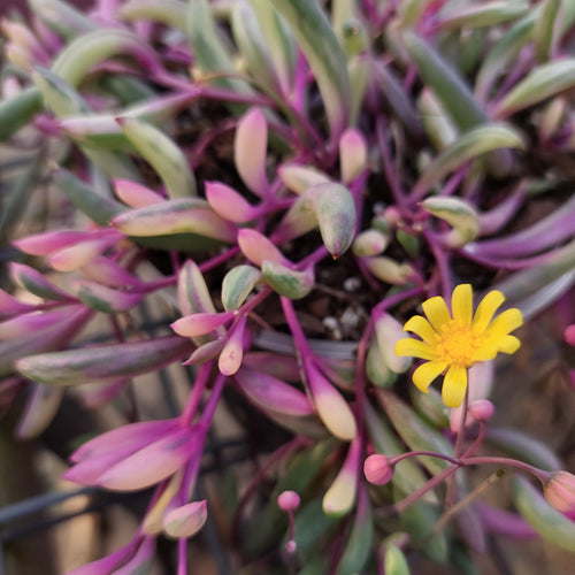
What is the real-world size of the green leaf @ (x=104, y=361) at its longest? 25 millimetres
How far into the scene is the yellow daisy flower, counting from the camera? 112 millimetres
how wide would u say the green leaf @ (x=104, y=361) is 5 millimetres
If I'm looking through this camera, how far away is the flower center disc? 112 millimetres
